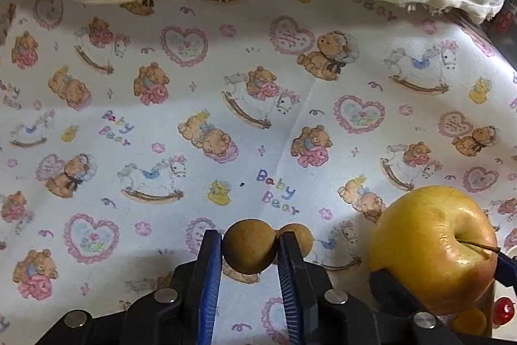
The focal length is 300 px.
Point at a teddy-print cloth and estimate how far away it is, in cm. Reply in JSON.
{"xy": [76, 150], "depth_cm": 19.8}
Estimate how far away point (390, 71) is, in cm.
16.6
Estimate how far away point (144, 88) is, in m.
0.220
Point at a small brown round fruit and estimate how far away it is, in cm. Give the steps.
Position in the image: (249, 246)
Endpoints: (247, 219), (250, 274)
Size in pixels = √((250 − 247)² + (274 − 219)²) = 55 px
Real size ≈ 2.3 cm
Depth = focal length × real size ÷ size in pixels = 300 × 2.3 ÷ 55 = 12.5 cm
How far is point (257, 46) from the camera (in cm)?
18.4
